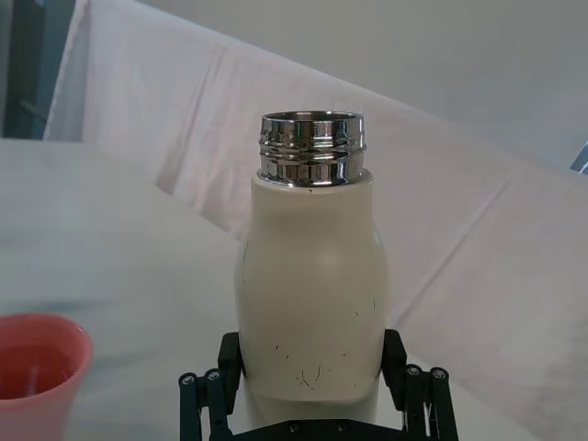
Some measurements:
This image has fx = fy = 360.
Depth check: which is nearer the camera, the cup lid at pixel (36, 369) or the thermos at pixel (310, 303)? the thermos
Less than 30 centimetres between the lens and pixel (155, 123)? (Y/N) N
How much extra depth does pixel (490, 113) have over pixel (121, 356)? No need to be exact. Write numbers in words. thirty-two centimetres
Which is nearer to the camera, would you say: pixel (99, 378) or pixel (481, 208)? pixel (99, 378)
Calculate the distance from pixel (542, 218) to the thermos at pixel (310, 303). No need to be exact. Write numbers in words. forty-six centimetres
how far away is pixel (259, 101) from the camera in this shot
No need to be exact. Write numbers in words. sixty-three centimetres
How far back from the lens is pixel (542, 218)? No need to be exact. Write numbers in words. forty-six centimetres
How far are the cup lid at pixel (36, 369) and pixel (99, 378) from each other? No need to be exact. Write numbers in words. eight centimetres
